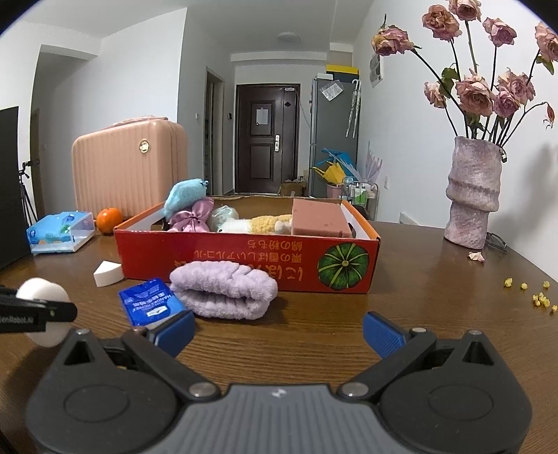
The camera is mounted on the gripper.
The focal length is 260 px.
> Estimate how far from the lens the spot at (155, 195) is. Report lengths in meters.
0.514 m
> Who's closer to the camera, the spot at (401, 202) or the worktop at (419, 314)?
the worktop at (419, 314)
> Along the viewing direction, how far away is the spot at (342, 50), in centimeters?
277.5 cm
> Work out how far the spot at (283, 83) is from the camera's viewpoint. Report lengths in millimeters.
3975 mm
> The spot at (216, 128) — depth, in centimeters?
366.7 cm
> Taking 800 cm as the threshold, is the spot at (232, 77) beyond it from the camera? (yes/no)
no
